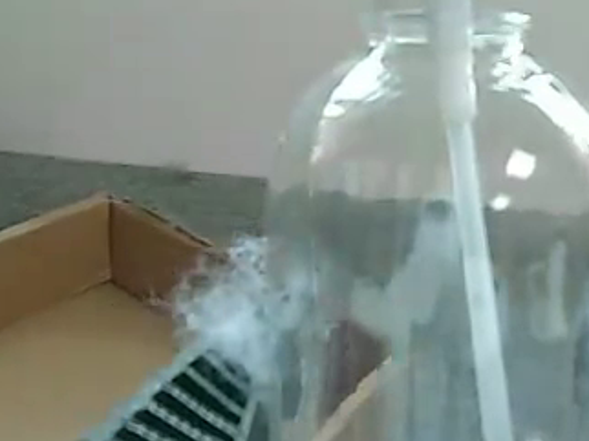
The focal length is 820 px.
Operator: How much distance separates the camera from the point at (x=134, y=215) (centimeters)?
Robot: 34.8
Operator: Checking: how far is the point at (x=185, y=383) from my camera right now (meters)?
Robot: 0.113
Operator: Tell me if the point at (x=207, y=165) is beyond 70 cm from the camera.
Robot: No
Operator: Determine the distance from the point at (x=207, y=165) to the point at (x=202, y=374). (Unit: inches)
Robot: 14.4
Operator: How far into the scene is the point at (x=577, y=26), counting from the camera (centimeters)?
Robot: 43.2
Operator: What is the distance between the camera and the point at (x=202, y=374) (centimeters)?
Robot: 11.5
